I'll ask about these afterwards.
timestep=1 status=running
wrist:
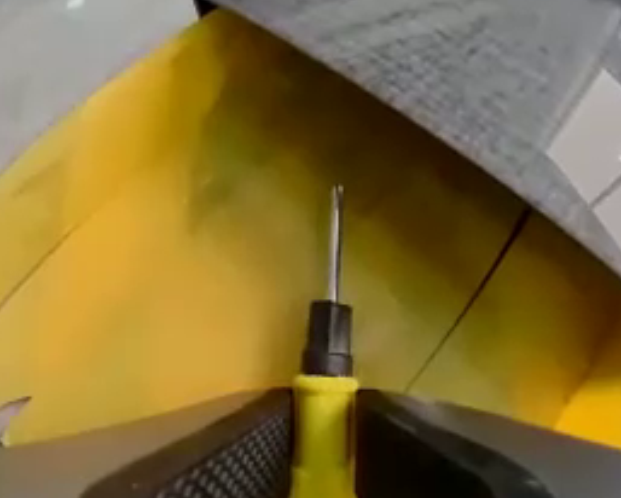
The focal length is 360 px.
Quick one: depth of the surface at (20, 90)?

7.6 inches

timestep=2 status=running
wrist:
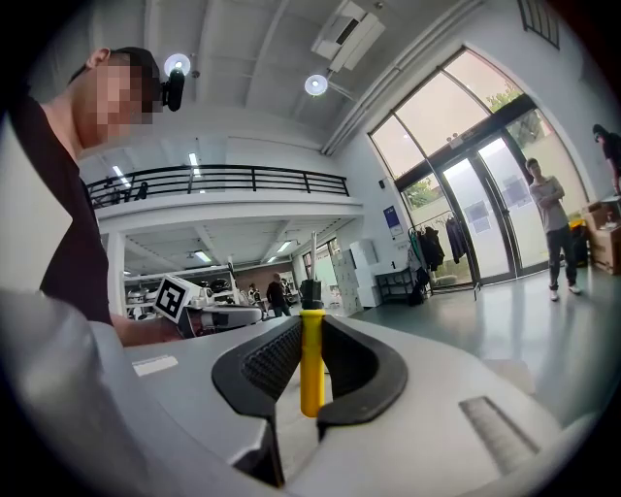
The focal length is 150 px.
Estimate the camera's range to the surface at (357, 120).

119.5 inches

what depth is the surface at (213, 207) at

87.6 inches

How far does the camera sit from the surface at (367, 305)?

131.5 inches

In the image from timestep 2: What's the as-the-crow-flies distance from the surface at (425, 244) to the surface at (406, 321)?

55.3 inches

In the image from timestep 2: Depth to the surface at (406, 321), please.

76.1 inches

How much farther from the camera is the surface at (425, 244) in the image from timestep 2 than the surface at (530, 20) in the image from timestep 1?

86.3 inches

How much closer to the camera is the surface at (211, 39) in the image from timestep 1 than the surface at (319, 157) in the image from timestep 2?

155.6 inches

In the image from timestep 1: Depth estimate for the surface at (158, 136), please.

5.7 inches

